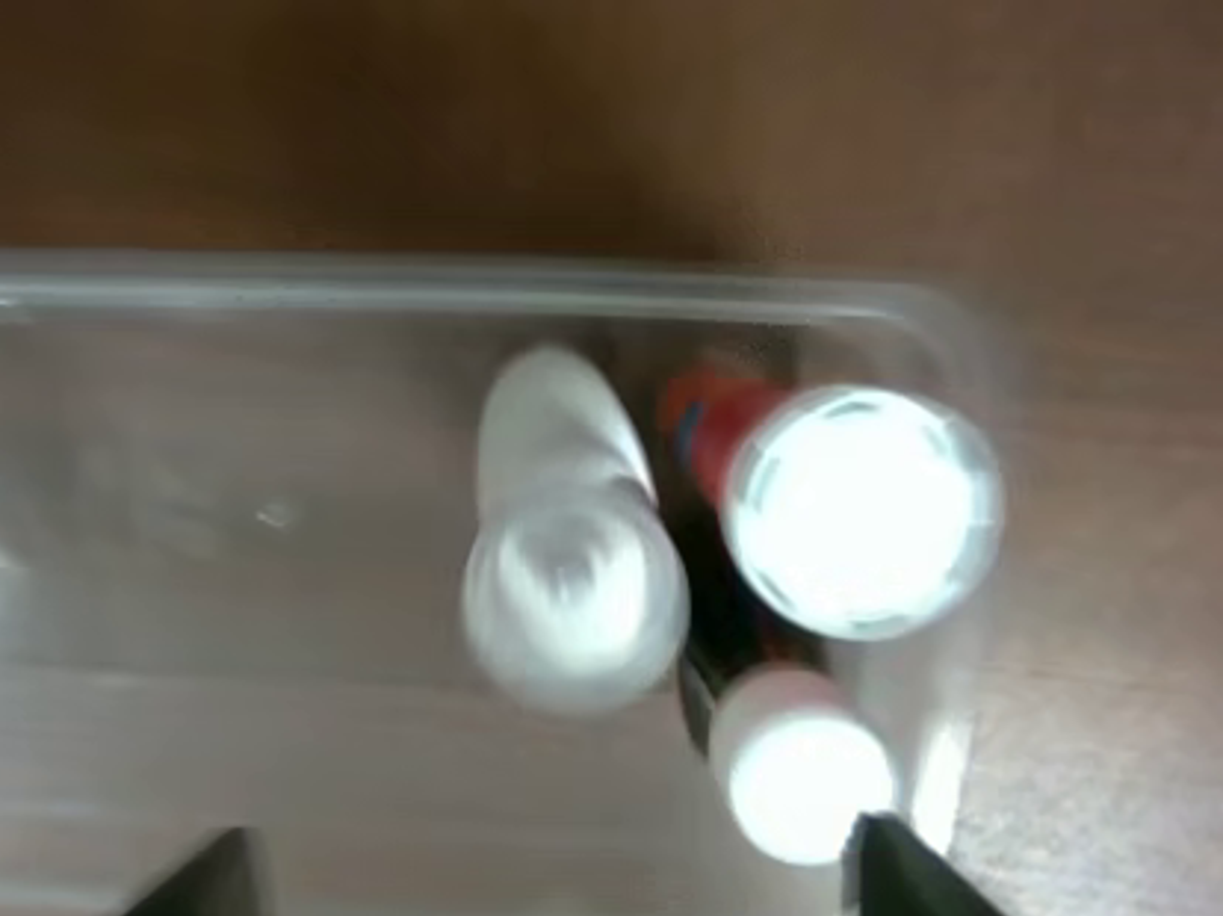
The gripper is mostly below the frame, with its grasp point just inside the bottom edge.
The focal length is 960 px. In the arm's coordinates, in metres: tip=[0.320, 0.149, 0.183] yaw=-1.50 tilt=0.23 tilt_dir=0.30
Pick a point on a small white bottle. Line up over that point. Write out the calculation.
Small white bottle: pixel (562, 545)
Going straight down, the gripper lands at: (555, 514)
Offset right in the image: about 0.003 m
Offset up in the image: about 0.019 m, ignoring height (the point only appears below the landing spot because of the viewpoint)
Image right, in the arm's axes = (cos(yaw), sin(yaw)) = (cos(-1.50), sin(-1.50)) = (0.071, -0.997)
Image up, in the arm's axes = (-sin(yaw), cos(yaw)) = (0.997, 0.071)
Move = offset right * image right + offset up * image up = 0.003 * (0.071, -0.997) + 0.019 * (0.997, 0.071) = (0.019, -0.002) m
Goal = tip + move = (0.320, 0.149) + (0.019, -0.002) = (0.339, 0.147) m
Distance to move = sqrt(0.019^2 + (-0.002)^2) = 0.019 m
Already lined up (within 0.02 m)? 0.019 < 0.02, so yes
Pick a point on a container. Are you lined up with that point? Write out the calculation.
Container: pixel (31, 515)
Going straight down, the gripper lands at: (555, 514)
Offset right in the image: about -0.159 m
Offset up in the image: about -0.003 m
Image right, in the arm's axes = (cos(yaw), sin(yaw)) = (cos(-1.50), sin(-1.50)) = (0.071, -0.997)
Image up, in the arm's axes = (-sin(yaw), cos(yaw)) = (0.997, 0.071)
Move = offset right * image right + offset up * image up = -0.159 * (0.071, -0.997) + (-0.003) * (0.997, 0.071) = (-0.014, 0.158) m
Goal = tip + move = (0.320, 0.149) + (-0.014, 0.158) = (0.306, 0.307) m
Distance to move = sqrt((-0.014)^2 + 0.158^2) = 0.159 m
Lined up (within 0.02 m)? 0.159 >= 0.02, so no
